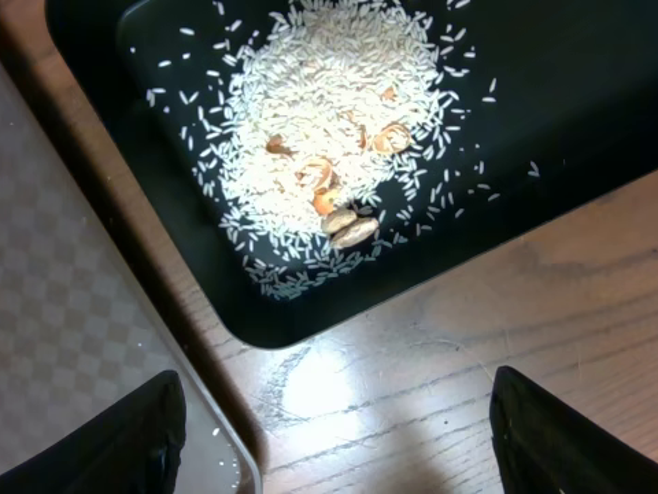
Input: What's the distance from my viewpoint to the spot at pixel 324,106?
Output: 21.8 centimeters
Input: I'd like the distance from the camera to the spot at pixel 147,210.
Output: 23.9 centimeters
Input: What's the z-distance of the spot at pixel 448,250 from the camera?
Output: 22.1 centimeters
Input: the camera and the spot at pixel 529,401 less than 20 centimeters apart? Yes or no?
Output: Yes
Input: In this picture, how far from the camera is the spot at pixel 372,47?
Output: 21.3 centimeters
